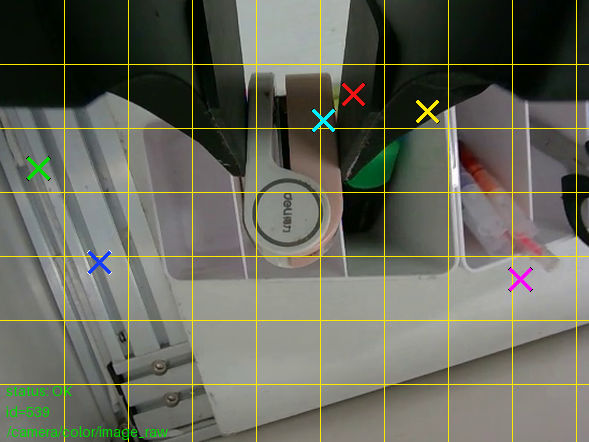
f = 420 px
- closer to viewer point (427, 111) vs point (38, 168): Point (427, 111).
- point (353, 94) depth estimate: 10.9 cm.
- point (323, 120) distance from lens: 13.5 cm.
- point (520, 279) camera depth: 33.7 cm.
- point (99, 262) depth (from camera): 32.7 cm.
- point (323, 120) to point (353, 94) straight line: 2.6 cm.
